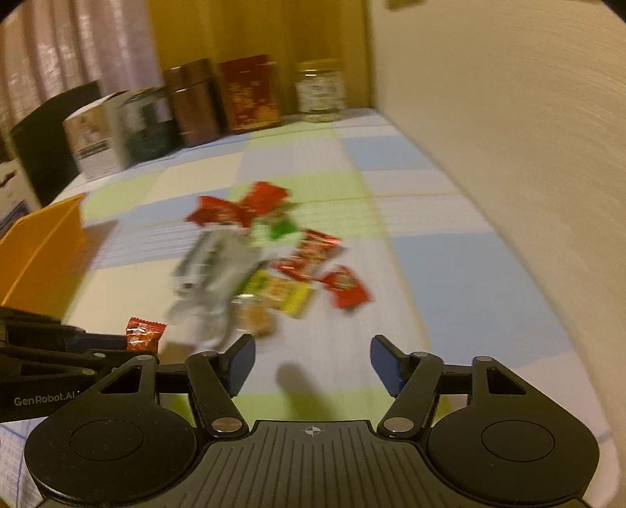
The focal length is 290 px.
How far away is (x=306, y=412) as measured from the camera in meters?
0.164

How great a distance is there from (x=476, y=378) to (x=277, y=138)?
553 millimetres

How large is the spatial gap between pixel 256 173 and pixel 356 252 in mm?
237

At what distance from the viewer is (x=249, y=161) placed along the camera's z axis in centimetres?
46.0

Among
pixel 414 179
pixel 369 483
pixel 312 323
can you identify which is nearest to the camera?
pixel 369 483

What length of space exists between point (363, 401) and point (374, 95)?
689 mm

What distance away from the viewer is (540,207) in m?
0.187

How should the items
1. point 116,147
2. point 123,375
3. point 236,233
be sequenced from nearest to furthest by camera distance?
point 123,375 → point 236,233 → point 116,147

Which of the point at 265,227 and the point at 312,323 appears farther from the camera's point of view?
the point at 265,227

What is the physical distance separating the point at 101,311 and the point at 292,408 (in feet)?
0.742

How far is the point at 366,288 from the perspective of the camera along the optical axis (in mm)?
232

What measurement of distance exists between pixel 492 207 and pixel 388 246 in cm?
13.1

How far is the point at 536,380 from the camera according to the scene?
149mm

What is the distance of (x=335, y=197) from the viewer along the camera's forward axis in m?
0.339

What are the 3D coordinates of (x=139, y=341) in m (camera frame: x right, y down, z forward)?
(-0.123, 0.051, 0.180)

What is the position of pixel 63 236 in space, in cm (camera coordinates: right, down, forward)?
(-34.2, -4.8, 29.6)

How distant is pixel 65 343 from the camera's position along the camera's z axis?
0.144m

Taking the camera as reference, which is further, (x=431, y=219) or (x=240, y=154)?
(x=240, y=154)

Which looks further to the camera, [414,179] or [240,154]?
[240,154]

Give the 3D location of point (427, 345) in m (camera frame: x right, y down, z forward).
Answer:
(0.081, 0.052, 0.188)

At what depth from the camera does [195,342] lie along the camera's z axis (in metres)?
0.210

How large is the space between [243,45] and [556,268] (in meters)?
0.715

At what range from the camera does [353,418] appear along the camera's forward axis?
158mm
